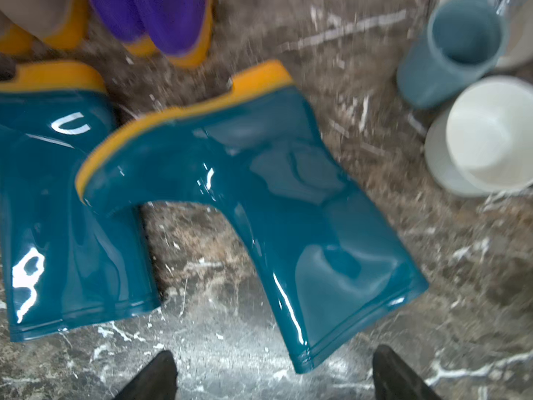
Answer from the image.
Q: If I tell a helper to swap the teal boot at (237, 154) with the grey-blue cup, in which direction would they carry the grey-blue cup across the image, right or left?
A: left
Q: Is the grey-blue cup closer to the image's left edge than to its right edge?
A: no
